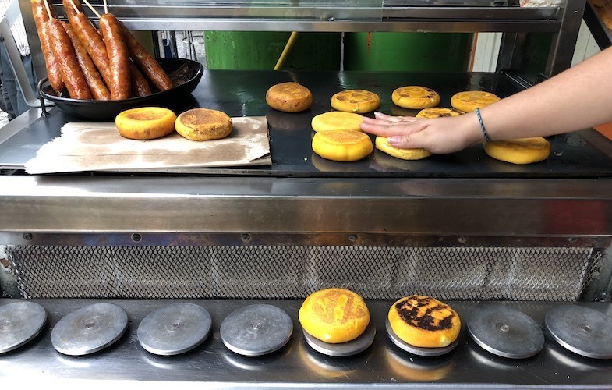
How long is it, the brown parchment paper, in meters? Tell me briefly.
About 0.347 metres.

The round metal disc at (505, 331): how long, in meters? Tell me briefly.
Approximately 0.107 metres.

What length does the metal mesh screen have, in meters? Answer in a sentence.
I make the metal mesh screen about 0.863 metres.

Which of the two, the round metal disc at (505, 331) or the grilled sausage at (116, 57), is further from the camera? Answer in a sentence.
The grilled sausage is farther.

